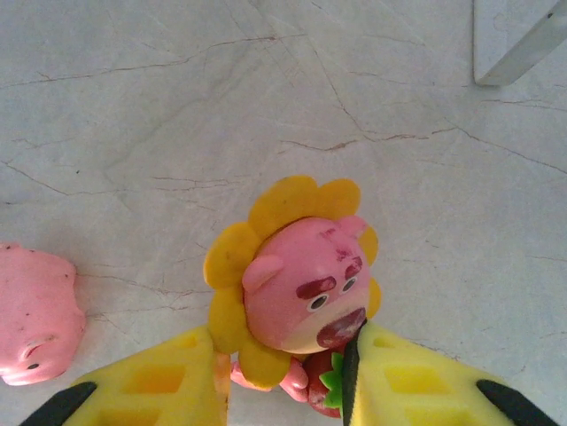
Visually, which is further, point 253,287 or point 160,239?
point 160,239

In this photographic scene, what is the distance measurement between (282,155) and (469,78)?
81mm

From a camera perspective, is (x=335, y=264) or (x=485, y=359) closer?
(x=335, y=264)

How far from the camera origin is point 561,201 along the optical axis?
13.0cm

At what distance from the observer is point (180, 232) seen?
136mm

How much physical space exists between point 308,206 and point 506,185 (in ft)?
0.301

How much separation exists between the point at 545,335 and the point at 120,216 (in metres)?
0.166

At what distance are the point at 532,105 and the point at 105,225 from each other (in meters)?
0.174

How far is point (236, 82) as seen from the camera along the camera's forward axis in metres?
0.142

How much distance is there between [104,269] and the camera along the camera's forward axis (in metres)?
0.136

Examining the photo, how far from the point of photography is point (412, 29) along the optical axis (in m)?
0.140

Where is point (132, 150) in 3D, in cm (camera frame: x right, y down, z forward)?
(-6.0, -2.6, 14.1)

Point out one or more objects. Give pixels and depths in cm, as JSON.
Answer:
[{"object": "pig", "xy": [36, 320], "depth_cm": 11.3}, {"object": "tabletop", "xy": [133, 106], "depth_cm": 14.3}]

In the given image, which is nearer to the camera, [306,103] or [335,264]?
[335,264]

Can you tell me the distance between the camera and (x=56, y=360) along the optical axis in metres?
0.118

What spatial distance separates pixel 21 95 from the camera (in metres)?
0.147

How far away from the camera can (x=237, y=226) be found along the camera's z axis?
0.271ft

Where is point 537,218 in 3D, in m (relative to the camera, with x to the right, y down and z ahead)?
(0.097, 0.002, 0.129)
